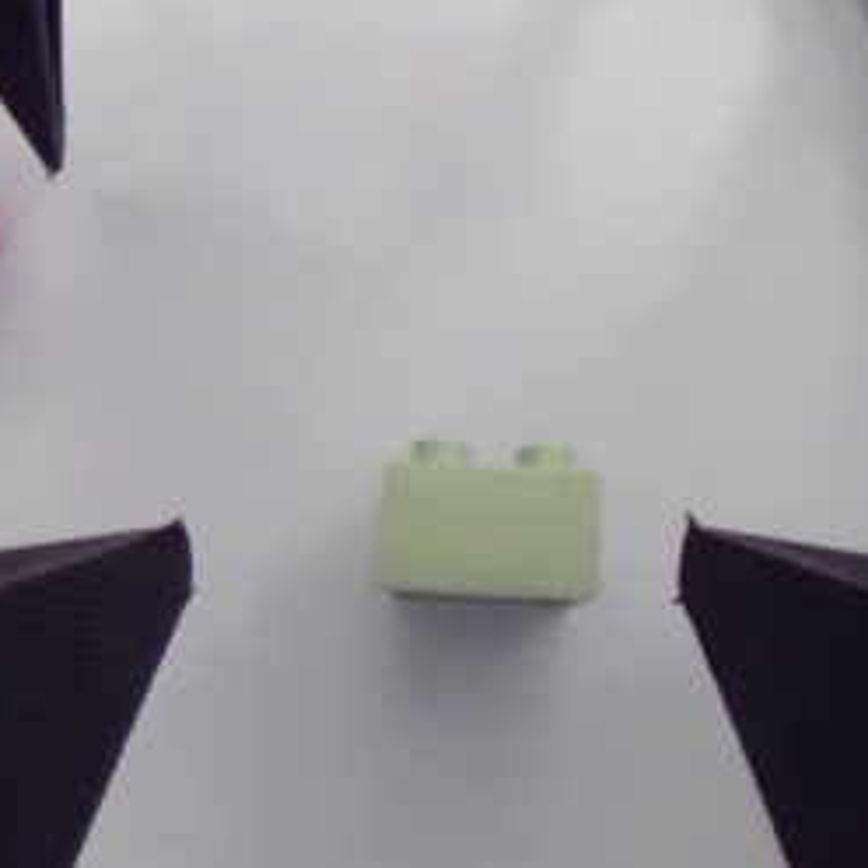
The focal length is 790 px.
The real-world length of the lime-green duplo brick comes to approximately 3 cm.
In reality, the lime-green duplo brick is 2 cm wide.
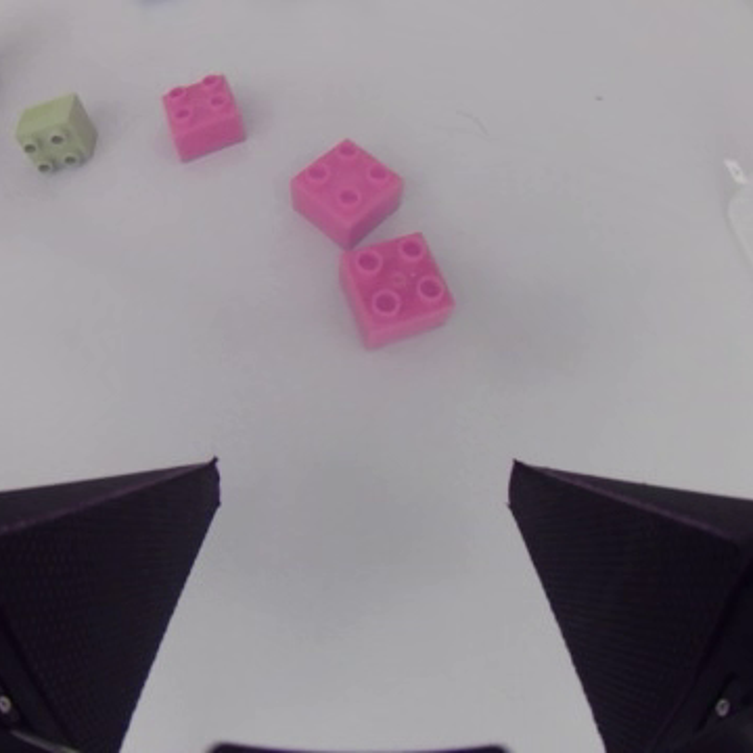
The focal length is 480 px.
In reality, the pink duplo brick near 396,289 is 3 cm wide.
